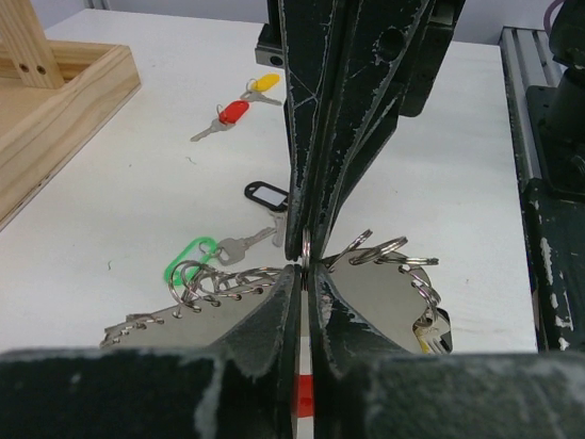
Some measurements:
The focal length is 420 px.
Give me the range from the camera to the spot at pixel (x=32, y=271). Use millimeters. About 319 mm.
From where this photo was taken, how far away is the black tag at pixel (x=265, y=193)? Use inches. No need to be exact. About 14 in.
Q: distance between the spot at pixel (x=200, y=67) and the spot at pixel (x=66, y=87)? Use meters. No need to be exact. About 0.19 m.
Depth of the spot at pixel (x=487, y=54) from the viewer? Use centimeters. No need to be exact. About 57 cm.
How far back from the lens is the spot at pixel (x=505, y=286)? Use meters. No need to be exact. About 0.29 m.
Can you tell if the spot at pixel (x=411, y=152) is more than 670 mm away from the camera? No.
